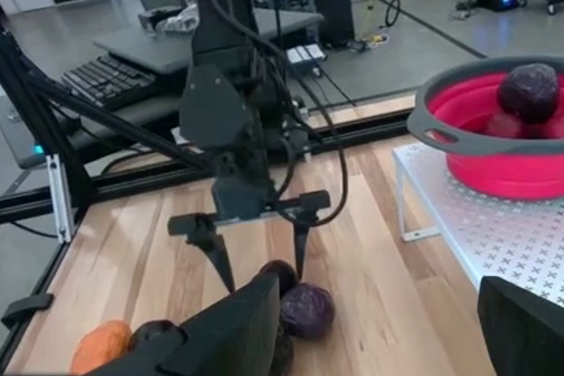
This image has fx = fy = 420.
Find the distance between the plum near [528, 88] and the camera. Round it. around 41cm
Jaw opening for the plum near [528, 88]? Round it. around 6cm
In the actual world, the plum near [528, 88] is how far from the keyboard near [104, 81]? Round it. around 105cm
